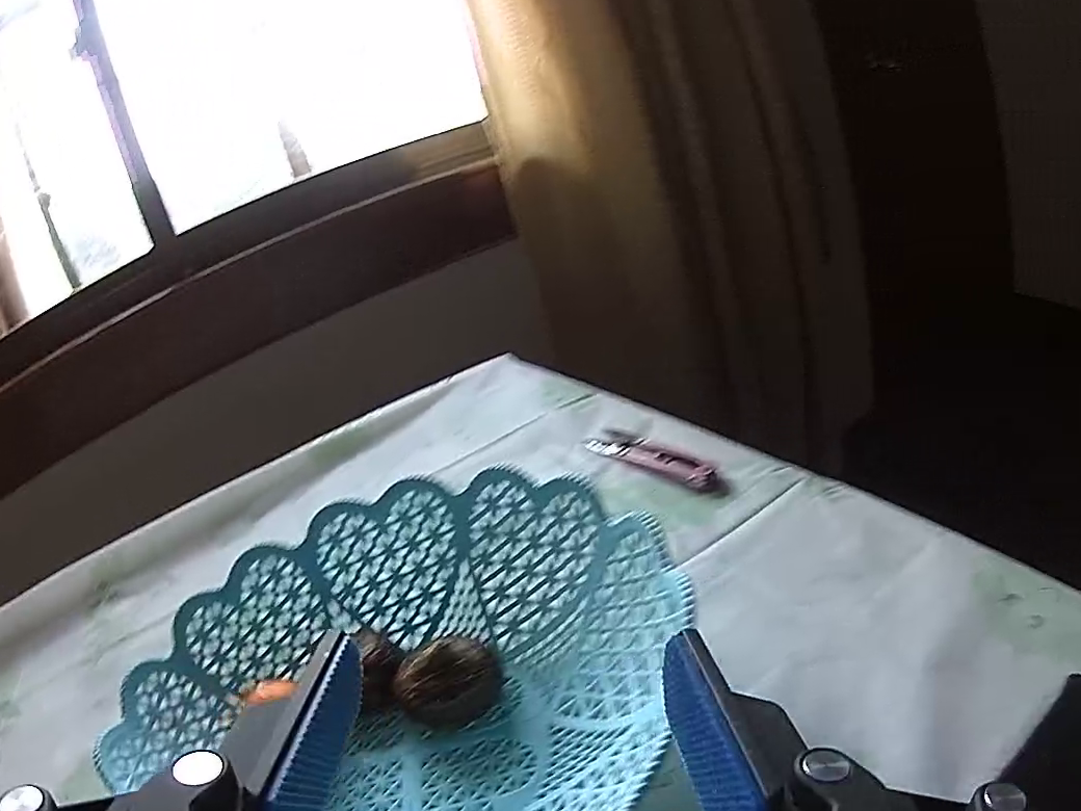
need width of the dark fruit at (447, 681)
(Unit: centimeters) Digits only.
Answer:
4
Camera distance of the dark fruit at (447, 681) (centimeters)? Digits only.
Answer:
21
